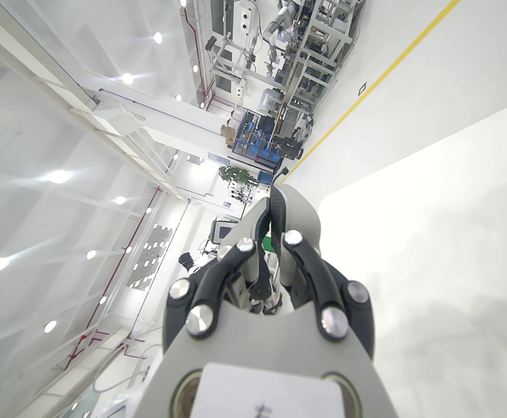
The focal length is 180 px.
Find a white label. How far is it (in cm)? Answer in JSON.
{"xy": [229, 391], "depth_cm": 4.5}
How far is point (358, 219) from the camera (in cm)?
42.6
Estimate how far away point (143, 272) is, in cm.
602.6
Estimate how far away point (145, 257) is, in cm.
608.7
